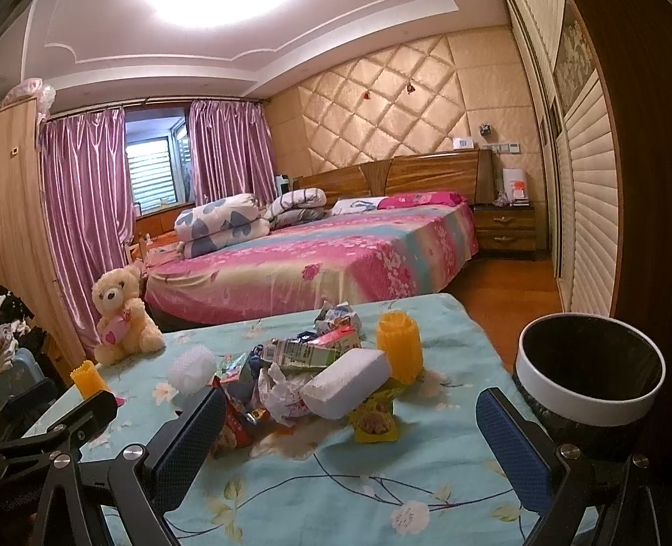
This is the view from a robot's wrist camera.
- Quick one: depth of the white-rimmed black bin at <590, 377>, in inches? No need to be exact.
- 10 in
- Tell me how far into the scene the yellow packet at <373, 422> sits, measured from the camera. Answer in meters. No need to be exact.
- 0.23 m
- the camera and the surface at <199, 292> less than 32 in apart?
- No
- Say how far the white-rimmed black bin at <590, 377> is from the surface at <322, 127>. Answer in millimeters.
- 3116 mm
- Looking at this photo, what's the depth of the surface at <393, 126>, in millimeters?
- 2449 mm
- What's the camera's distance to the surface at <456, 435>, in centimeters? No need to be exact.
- 21 cm
